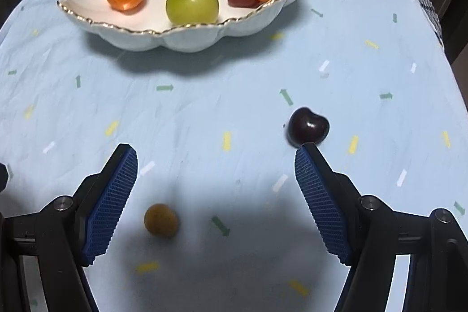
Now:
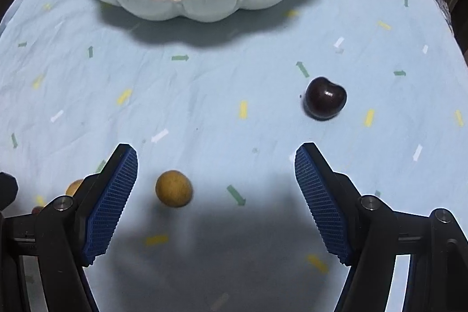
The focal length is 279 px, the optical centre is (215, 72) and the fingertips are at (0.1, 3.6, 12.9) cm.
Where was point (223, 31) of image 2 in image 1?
[207, 58]
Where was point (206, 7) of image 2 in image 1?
[186, 41]
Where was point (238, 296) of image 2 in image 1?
out of view
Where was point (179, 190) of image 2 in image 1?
[166, 222]
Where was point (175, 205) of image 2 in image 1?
[163, 236]
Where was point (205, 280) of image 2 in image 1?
[195, 302]
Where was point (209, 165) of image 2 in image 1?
[194, 196]
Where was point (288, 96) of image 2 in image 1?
[271, 126]
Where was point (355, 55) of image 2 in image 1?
[341, 79]
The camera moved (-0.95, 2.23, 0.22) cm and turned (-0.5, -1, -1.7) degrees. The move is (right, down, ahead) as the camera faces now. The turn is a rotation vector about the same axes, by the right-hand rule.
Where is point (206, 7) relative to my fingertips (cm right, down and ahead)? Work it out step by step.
In image 1: (186, 41)
Lens distortion: small
Corrected for the turn = (186, 41) rotated by (0.5, 1, 1.7) degrees = (192, 38)
Shift in y = 38 - 7 = 31 px
Pixels from centre = 38 - 72 = -34 px
Depth = (focal length * move down - pixels from centre * move ahead) / shift = (279 * 2.23 - (-34) * 0.22) / 31 = (622.17 - (-7.48)) / 31 = 629.65 / 31 = 20.3 cm
Right of the camera = (x - centre x) * depth / focal length = (206 - 215) * 20.3 / 279 = -0.7 cm
Down from the camera = (y - centre y) * depth / focal length = (7 - 72) * 20.3 / 279 = -4.7 cm
Offset = (right, down, depth) - fingertips = (-0.7, -4.7, 20.3) - (0.1, 3.6, 12.9) = (-0.8, -8.3, 7.4) cm
Is that point where the fingertips would close? no
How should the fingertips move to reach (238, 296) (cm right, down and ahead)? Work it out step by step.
In image 1: out of view, so can't triangulate
Estimated depth ~ 12.2 cm
Right of the camera ~ 1.4 cm
Down from the camera ~ 12.9 cm
Offset = (right, down, depth) - fingertips = (1.4, 12.9, 12.2) - (0.1, 3.6, 12.9) = (1.3, 9.3, -0.7) cm
Is that point where the fingertips would close? no
